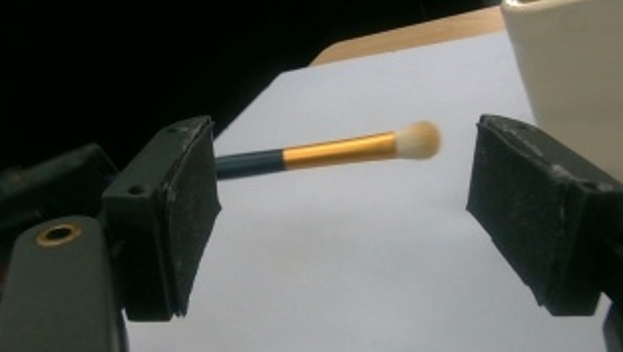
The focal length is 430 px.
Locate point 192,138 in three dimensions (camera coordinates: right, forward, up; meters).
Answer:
(-0.025, 0.091, 0.008)

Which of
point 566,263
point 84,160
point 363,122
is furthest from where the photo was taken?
point 363,122

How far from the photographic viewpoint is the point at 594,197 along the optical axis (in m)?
0.069

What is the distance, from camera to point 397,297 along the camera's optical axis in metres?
0.241

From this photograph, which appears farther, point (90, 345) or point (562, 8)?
point (562, 8)

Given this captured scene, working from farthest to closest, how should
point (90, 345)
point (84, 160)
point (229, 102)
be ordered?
point (229, 102) → point (84, 160) → point (90, 345)

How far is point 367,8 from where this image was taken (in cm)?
148.1

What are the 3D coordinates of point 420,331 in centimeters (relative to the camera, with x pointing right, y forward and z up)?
(5.5, 21.8, -7.7)

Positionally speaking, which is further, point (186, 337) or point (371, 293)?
point (186, 337)

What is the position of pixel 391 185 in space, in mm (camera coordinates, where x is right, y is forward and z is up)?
(58, 314, -7)

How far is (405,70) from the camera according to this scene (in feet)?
1.421

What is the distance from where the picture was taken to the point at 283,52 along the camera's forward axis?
1.461m

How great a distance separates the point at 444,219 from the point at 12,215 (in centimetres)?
21.6

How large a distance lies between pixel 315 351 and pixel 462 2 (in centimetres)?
141.4

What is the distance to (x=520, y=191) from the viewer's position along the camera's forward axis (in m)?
0.083

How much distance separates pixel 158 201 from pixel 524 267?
0.070 m

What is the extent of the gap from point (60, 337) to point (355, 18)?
5.259ft

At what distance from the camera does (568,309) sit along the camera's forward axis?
78 mm

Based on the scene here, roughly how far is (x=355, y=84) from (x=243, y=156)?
0.338 meters

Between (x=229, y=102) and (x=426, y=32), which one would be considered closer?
(x=426, y=32)

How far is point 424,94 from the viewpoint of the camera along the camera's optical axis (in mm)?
380

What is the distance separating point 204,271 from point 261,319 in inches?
3.80

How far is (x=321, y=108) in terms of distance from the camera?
0.472 metres
